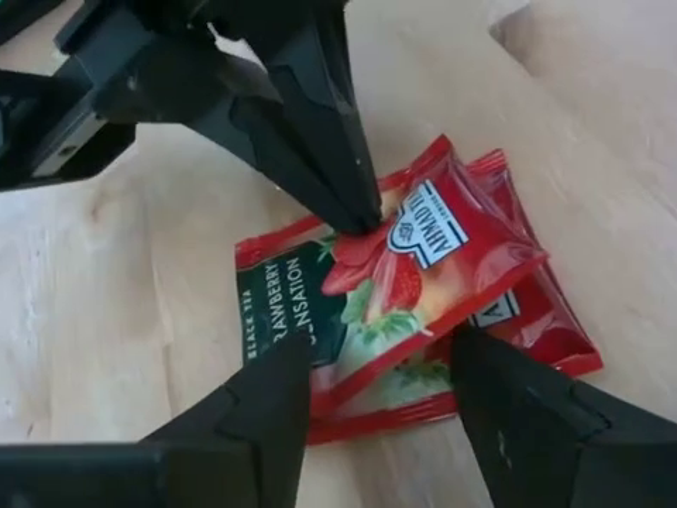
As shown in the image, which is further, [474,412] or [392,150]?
[392,150]

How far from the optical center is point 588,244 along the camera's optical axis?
10.7cm

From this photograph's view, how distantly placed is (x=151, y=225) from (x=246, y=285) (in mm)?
62

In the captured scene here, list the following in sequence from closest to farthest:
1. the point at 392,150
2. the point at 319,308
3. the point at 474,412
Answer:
1. the point at 474,412
2. the point at 319,308
3. the point at 392,150

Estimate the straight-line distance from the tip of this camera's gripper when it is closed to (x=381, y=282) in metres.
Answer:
0.013

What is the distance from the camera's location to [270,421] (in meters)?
0.066

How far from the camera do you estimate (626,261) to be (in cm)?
10.2

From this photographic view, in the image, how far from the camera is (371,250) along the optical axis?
0.390 feet

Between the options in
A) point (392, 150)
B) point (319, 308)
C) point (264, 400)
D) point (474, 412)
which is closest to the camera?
point (264, 400)

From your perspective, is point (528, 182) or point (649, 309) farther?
point (528, 182)

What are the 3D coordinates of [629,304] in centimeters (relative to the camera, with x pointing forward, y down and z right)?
(9.8, 1.1, 6.3)

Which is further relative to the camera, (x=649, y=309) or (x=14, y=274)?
(x=14, y=274)

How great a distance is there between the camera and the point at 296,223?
139mm

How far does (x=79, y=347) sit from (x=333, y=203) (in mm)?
106

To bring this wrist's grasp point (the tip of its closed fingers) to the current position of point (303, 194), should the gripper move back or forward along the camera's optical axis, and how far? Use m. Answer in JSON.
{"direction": "forward", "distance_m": 0.019}

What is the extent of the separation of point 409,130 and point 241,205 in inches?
2.44

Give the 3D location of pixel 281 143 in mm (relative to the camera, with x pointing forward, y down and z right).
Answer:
(129, -31, -16)

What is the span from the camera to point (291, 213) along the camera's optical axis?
5.82 inches

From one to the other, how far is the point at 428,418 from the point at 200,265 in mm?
90

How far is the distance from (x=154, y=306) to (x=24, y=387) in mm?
59

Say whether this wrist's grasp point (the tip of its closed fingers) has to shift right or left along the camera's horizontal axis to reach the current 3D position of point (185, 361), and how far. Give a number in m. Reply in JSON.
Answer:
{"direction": "left", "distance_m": 0.056}

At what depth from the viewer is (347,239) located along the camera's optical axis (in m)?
0.126

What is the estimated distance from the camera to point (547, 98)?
129 millimetres

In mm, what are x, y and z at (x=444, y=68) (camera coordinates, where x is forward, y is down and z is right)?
(150, -61, 35)

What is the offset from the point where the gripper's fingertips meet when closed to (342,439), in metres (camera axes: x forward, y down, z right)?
(-0.002, 0.024, -0.009)

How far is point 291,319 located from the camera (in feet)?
0.397

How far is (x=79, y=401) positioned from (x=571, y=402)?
0.480 ft
